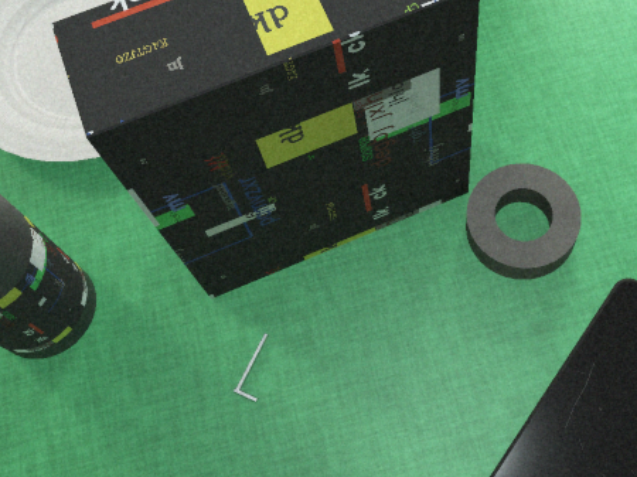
Prompt: Using depth, how far is the phone at pixel (x=609, y=425) from pixel (x=449, y=98)?
Response: 187 mm

Prompt: I need to know if pixel (x=449, y=98) is closer than 600 mm to the camera.
Response: Yes

Prompt: how far away is pixel (x=387, y=130) from the camera in this shot
Response: 409 mm

Prompt: Who's farther from the camera here, the phone at pixel (x=609, y=425) or pixel (x=364, y=46)?
Response: The phone at pixel (x=609, y=425)

Prompt: Kindly provide the distance between pixel (x=387, y=130) and pixel (x=217, y=30).
Response: 102 mm

Prompt: Give me the range from the camera to pixel (x=138, y=340).
Response: 504 mm

Prompt: From this vantage point, how far off is pixel (x=187, y=193)?
Response: 393 mm

